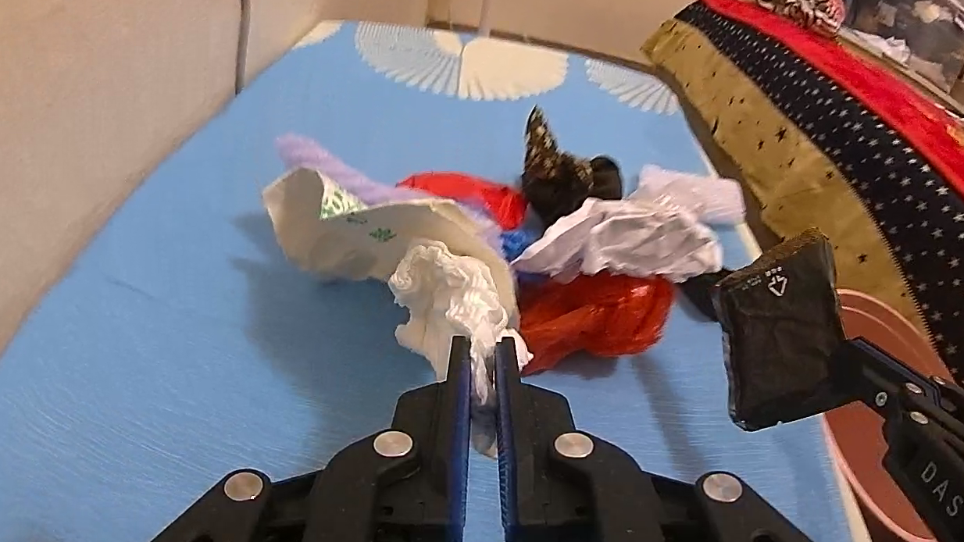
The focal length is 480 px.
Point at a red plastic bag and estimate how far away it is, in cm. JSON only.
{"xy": [504, 202], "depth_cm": 30.3}
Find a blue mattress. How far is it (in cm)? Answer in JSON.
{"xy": [182, 357], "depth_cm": 19.8}
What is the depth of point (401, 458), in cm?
7.4
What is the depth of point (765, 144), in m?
0.679
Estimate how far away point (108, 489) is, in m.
0.135
